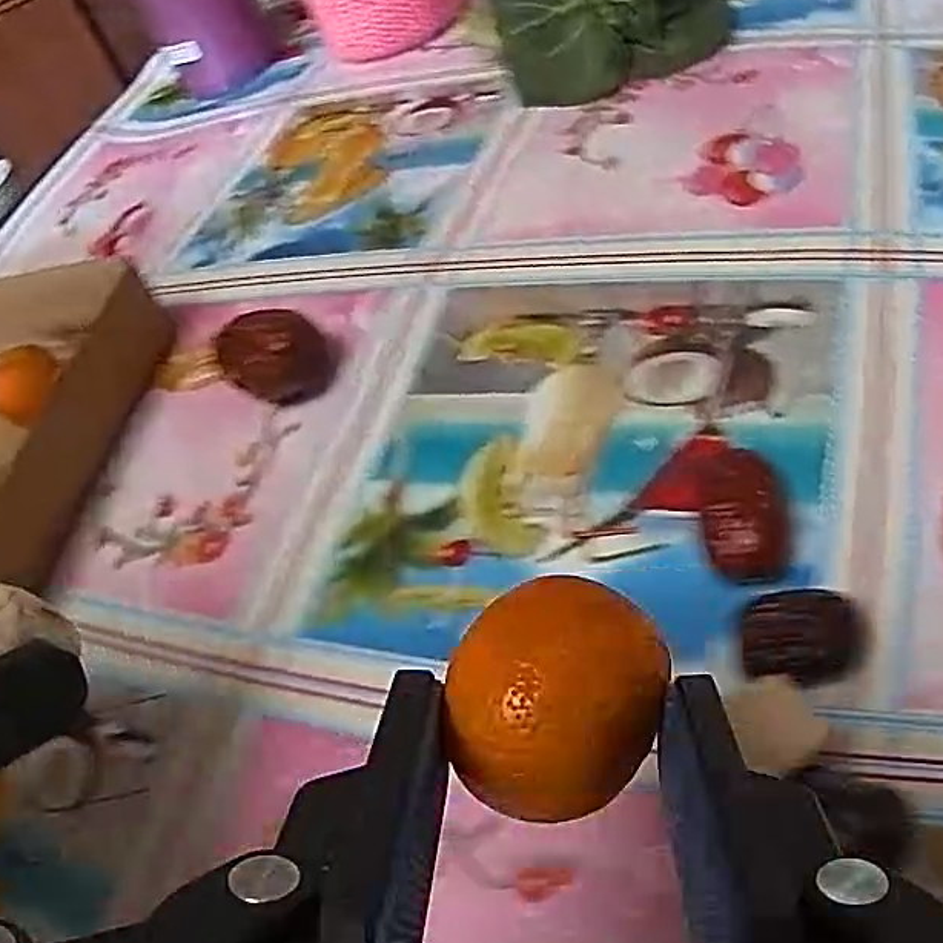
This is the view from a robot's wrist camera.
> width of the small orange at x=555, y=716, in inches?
around 1.1in
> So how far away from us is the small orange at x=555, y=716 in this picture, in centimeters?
around 10.8cm
